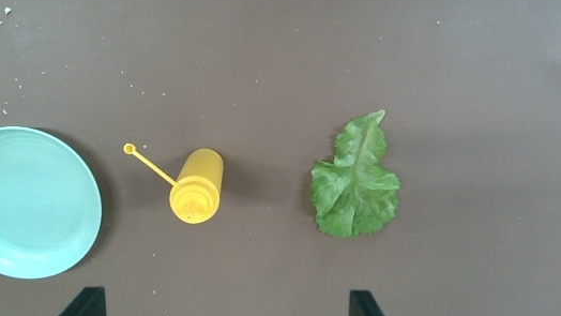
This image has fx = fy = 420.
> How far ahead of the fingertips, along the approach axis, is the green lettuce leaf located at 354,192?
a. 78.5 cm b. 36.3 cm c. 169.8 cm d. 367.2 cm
b
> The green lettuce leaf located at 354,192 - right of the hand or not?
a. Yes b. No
a
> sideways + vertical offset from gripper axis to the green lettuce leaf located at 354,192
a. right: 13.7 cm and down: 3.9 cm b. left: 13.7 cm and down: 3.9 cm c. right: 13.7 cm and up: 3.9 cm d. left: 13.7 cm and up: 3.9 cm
a
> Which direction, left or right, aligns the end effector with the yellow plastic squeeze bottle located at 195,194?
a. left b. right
a
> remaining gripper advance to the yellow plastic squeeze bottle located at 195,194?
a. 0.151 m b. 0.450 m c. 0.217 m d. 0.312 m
c
